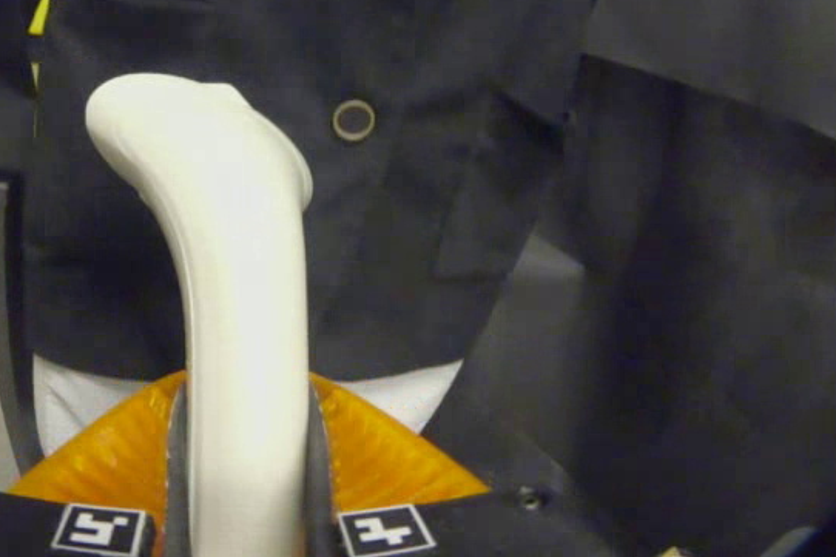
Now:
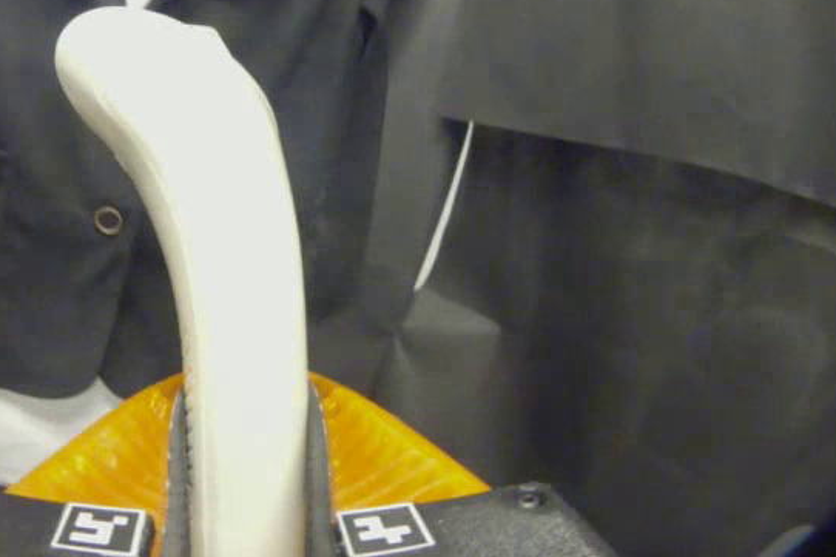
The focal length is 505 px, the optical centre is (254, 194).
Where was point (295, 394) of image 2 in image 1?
on the gripper
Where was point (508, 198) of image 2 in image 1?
[603, 130]
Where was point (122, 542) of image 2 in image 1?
on the gripper
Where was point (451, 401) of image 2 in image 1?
[532, 346]
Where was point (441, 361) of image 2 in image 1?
[526, 302]
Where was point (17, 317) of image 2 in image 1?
hidden
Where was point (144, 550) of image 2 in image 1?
on the gripper
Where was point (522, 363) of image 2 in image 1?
[613, 310]
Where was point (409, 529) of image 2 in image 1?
on the gripper
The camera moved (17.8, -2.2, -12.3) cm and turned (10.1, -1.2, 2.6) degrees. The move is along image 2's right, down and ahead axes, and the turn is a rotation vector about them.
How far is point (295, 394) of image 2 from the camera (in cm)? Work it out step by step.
Same point in image 1: it moves with the camera, so can't triangulate
Estimated depth ~ 10.4 cm
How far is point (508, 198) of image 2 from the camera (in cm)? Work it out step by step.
Same point in image 1: (603, 130)
Lens distortion: too large to triangulate
Estimated depth ~ 85.2 cm
